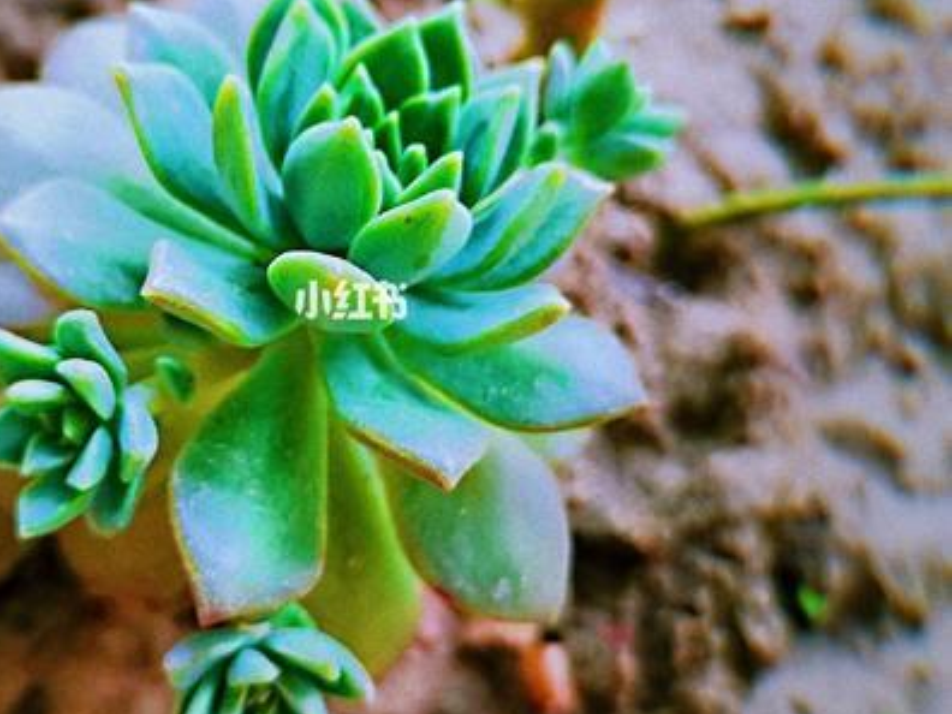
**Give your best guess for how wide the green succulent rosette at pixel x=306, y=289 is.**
It measures about 9 centimetres.

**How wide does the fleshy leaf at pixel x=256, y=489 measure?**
About 2 centimetres.

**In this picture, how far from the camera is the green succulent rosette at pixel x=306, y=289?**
The green succulent rosette at pixel x=306, y=289 sits about 26 centimetres away.

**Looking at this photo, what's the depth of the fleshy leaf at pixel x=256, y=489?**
It's 26 centimetres away.

